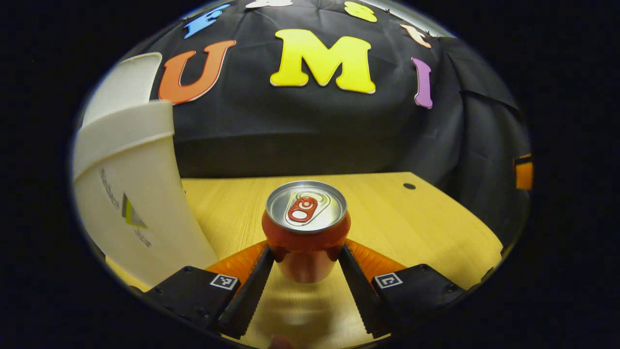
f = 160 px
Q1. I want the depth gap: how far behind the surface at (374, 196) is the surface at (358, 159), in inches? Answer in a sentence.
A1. The range offset of the surface at (358, 159) beyond the surface at (374, 196) is 4 inches.

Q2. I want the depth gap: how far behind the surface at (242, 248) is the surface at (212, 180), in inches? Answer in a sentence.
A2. The range offset of the surface at (212, 180) beyond the surface at (242, 248) is 9 inches.

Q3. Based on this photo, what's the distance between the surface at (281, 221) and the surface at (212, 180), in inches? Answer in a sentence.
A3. A string stretched from the surface at (281, 221) to the surface at (212, 180) would measure 20 inches.

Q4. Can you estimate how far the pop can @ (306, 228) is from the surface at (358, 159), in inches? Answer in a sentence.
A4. The vector from the surface at (358, 159) to the pop can @ (306, 228) has a length of 20 inches.

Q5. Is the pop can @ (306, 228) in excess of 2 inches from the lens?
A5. yep

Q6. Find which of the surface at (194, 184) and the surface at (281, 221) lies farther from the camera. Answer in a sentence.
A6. From the camera's viewpoint, the farther of the surface at (194, 184) and the surface at (281, 221) is the surface at (194, 184).

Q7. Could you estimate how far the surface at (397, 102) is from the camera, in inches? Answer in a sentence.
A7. The photo places the surface at (397, 102) at a depth of 17 inches.

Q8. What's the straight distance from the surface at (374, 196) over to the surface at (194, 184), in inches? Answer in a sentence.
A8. Measured point to point, the surface at (374, 196) and the surface at (194, 184) are 24 inches apart.

